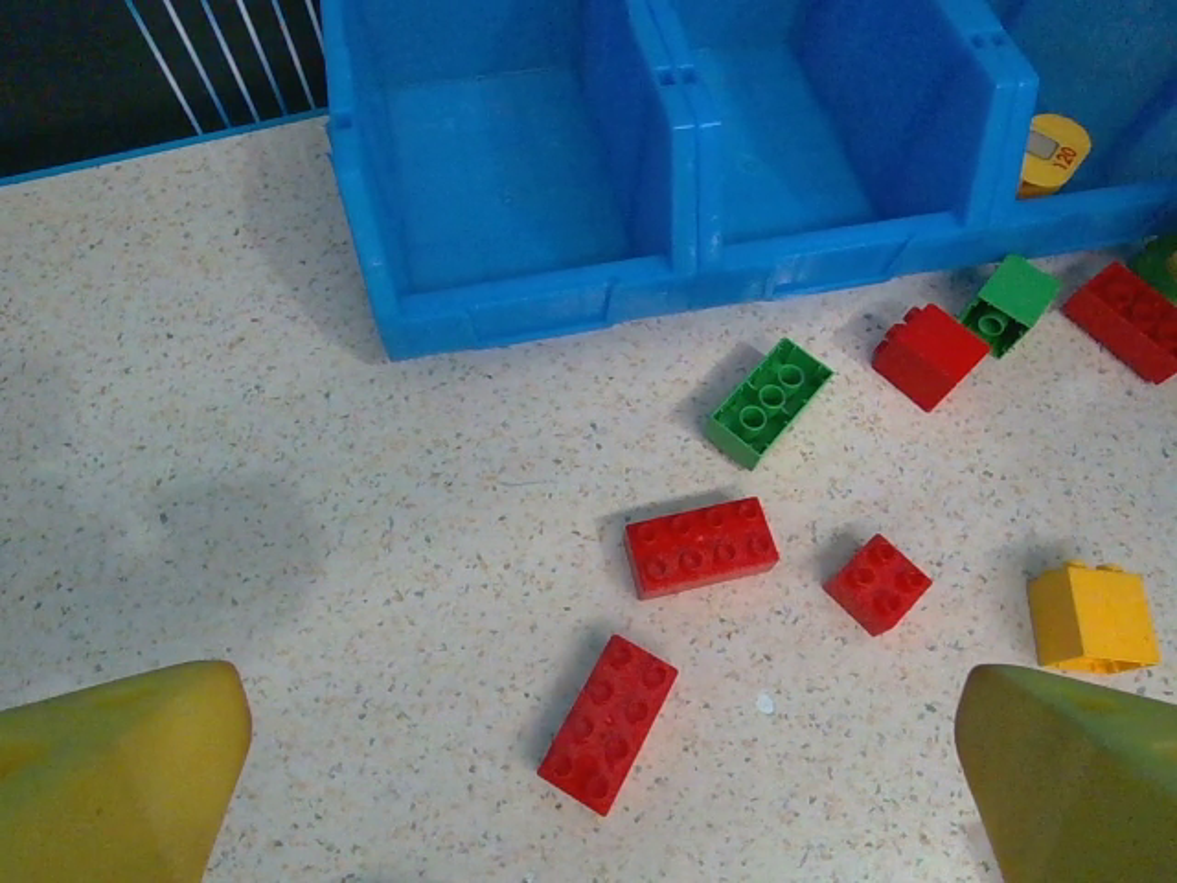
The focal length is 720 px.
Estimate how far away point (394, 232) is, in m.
0.366
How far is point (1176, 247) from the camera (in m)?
0.396
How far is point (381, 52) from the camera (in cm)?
43.4
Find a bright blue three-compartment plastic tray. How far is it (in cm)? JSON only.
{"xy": [561, 166], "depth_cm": 44.1}
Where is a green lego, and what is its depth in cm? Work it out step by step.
Location: (765, 403)
Edges: (743, 382), (791, 424)
Apparent span = sqrt((791 - 743)^2 + (424 - 382)^2) = 64 px
Actual span ≈ 3.2 cm
Depth = focal length * actual span / apparent span = 720 * 3.2 / 64 = 36.0 cm
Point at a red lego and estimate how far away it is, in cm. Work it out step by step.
Location: (594, 749)
Edges: (571, 795), (643, 652)
Apparent span = sqrt((643 - 571)^2 + (795 - 652)^2) = 160 px
Actual span ≈ 6.2 cm
Depth = focal length * actual span / apparent span = 720 * 6.2 / 160 = 27.9 cm
